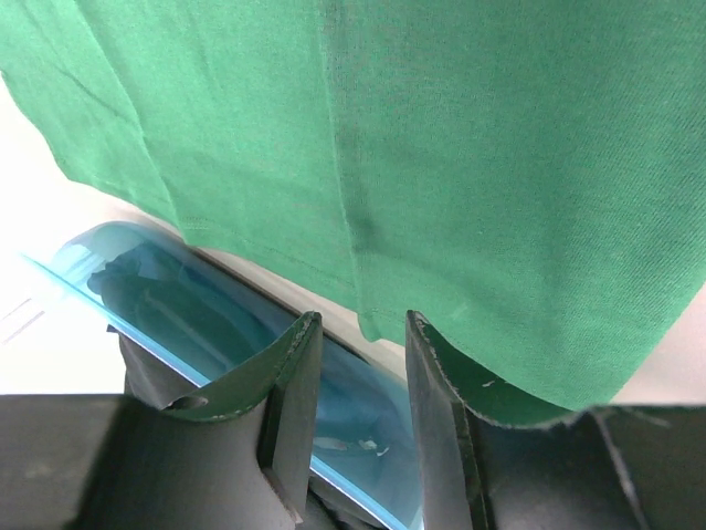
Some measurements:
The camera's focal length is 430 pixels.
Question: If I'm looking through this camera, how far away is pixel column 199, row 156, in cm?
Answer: approximately 21.2 centimetres

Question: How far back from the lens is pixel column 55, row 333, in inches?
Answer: approximately 19.9 inches

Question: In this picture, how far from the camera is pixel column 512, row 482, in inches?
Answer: approximately 1.9 inches

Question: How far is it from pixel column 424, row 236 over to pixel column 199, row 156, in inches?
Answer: approximately 4.8 inches

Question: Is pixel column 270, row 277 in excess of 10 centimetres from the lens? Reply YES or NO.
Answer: YES

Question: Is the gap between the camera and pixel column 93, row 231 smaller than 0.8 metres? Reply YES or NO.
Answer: YES

